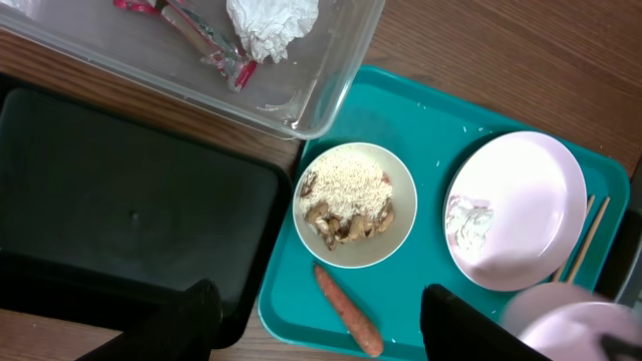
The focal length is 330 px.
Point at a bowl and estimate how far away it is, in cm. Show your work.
Location: (520, 176)
Endpoints: (459, 267), (572, 154)
Apparent size = √((572 − 459)² + (267 − 154)²) = 160 px
Actual size ≈ 18.3 cm
Depth = focal length × actual size ÷ apparent size = 330 × 18.3 ÷ 160 = 37.7 cm
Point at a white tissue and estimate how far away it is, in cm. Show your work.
Location: (271, 21)
Endpoints: (236, 31), (309, 31)
Apparent size = 309 − 236 = 73 px
Actual size ≈ 6.5 cm
Depth = focal length × actual size ÷ apparent size = 330 × 6.5 ÷ 73 = 29.4 cm
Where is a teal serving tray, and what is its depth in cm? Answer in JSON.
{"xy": [399, 115], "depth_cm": 34.7}
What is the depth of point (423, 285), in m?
0.381
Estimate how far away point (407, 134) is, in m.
0.351
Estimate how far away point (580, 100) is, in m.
0.391
